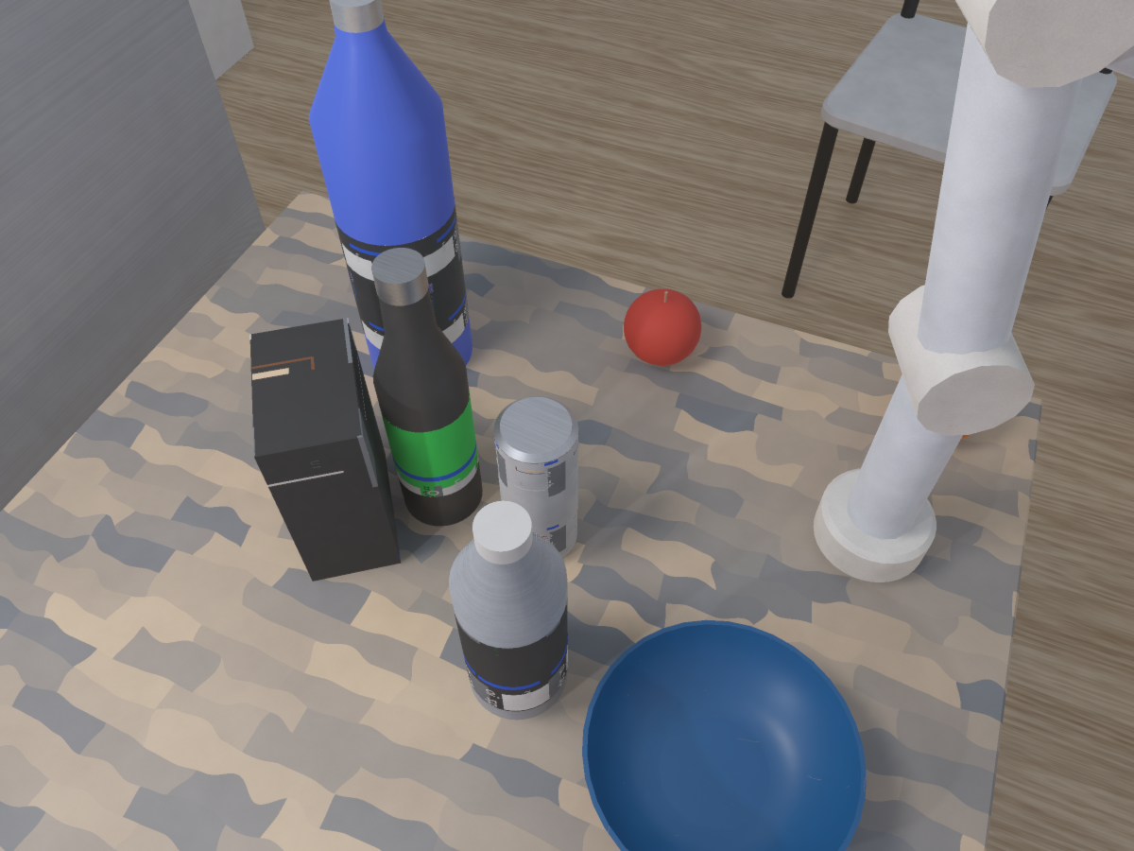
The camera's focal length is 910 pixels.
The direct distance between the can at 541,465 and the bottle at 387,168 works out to 21.7 cm.
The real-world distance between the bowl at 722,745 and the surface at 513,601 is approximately 19.2 cm.
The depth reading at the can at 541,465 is 55.4 cm.
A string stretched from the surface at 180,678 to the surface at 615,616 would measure 29.5 cm.
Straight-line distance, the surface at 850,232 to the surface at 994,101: 184.9 cm.
